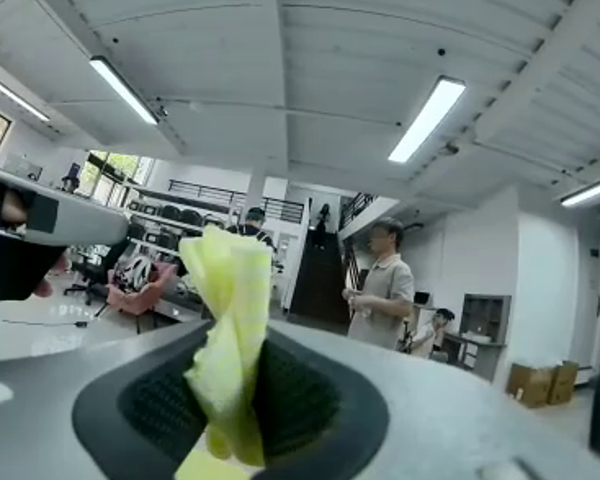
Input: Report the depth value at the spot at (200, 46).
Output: 1.65 m.
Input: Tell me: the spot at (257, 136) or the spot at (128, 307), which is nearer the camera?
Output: The spot at (128, 307).
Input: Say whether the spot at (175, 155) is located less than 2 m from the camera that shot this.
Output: No.
